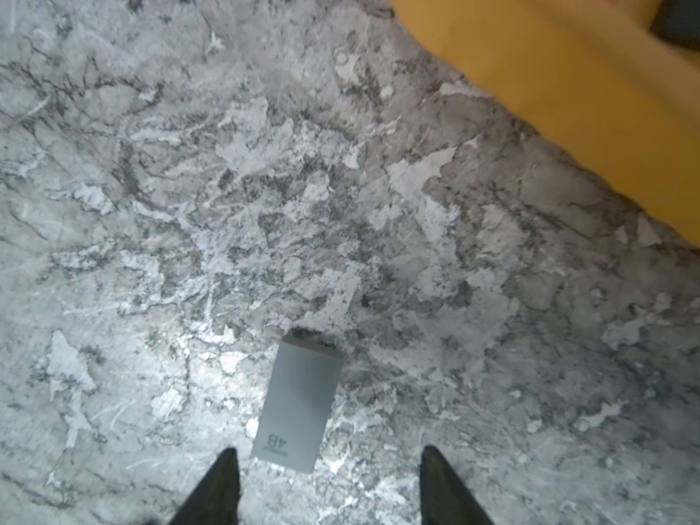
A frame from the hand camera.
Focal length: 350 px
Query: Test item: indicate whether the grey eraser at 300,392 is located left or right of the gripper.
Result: left
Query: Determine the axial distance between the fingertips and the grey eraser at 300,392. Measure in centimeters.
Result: approx. 3.8 cm
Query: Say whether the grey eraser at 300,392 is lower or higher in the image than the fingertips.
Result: higher
